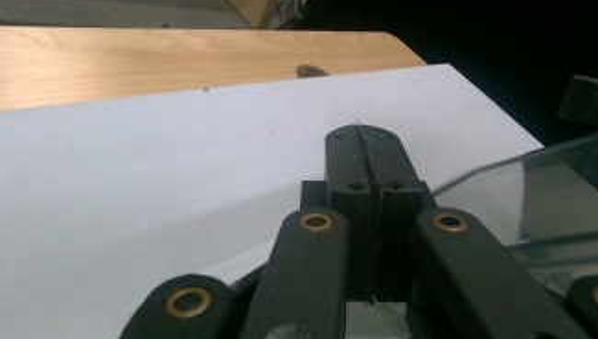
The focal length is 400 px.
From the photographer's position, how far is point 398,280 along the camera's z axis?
0.085m

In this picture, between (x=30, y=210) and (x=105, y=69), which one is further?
(x=105, y=69)

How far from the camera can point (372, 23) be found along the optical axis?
4.213 feet

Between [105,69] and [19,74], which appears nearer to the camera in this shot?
[19,74]

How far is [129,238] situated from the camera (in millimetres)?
185

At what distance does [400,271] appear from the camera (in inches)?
3.30

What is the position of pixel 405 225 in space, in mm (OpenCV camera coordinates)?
(22, 11, 81)

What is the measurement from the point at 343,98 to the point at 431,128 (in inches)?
3.97

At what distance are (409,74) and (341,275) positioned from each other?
434 mm

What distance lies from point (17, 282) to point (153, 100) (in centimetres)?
13.0

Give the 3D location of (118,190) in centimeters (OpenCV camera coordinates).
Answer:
(-8.8, 1.0, 19.9)

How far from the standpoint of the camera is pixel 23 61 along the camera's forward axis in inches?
10.13

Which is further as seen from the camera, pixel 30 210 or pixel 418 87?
pixel 418 87

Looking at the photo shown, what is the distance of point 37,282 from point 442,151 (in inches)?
12.60

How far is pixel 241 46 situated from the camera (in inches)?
15.13

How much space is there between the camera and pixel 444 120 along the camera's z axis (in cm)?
41.3

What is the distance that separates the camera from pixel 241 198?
229 millimetres
